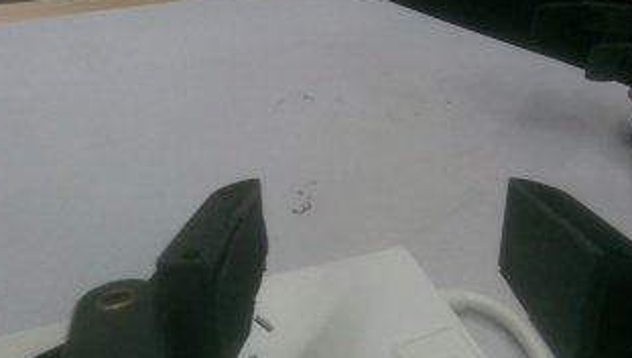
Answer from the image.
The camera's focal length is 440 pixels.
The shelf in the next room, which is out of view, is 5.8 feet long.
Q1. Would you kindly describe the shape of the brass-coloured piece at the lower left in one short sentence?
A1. It is shaped like a round ring.

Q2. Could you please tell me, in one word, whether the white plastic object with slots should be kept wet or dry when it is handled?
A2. Dry

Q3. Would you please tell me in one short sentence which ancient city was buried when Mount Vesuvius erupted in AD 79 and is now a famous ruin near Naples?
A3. The city was Pompeii.

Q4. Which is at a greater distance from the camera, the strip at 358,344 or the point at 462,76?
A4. the point at 462,76

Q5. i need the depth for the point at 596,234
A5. 7.0 cm

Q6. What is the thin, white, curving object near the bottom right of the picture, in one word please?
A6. Cable

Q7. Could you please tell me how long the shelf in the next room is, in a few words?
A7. 5.8 feet

